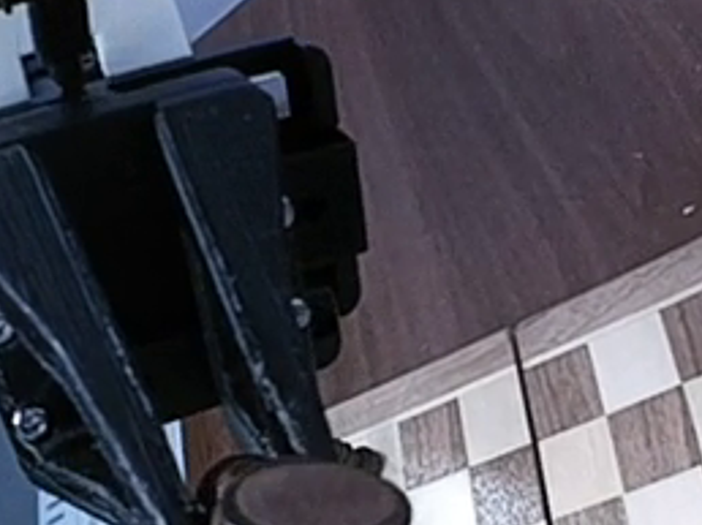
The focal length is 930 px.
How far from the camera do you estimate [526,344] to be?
35.4 centimetres

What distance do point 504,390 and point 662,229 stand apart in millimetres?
94

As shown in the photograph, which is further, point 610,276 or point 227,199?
point 610,276

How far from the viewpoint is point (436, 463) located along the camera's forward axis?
0.356m

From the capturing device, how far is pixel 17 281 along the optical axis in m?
0.128

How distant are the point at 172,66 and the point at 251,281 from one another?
0.209ft

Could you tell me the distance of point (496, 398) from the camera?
0.351 metres

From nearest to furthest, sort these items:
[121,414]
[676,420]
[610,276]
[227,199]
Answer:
1. [121,414]
2. [227,199]
3. [676,420]
4. [610,276]

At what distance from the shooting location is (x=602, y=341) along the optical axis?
334 mm

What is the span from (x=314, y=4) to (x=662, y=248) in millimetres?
331

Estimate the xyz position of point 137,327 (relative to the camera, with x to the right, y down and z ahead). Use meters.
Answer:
(-0.041, 0.013, 0.175)

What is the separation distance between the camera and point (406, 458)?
1.202 ft

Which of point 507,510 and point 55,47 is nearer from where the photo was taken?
point 55,47

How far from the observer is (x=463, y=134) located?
0.462 m

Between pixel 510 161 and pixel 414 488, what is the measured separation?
0.166 m

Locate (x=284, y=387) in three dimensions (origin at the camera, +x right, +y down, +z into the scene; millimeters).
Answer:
(-9, 16, 121)

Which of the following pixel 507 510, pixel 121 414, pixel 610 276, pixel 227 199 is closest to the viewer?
pixel 121 414

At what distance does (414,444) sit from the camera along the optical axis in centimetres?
36.7

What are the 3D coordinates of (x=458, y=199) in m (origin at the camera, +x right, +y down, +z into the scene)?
(0.052, -0.030, 0.446)

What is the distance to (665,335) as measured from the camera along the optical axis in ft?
1.045

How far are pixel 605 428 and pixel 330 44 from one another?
334 mm

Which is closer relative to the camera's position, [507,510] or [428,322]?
[507,510]

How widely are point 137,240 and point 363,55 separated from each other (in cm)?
39.7
